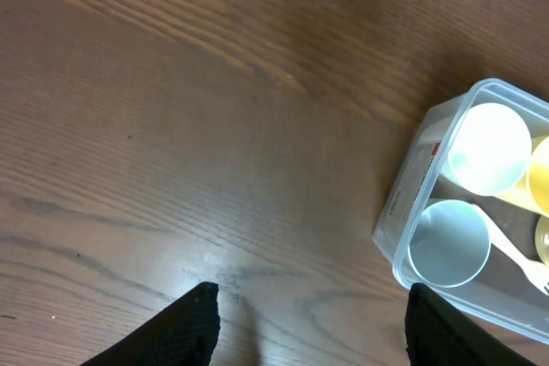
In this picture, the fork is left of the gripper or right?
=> right
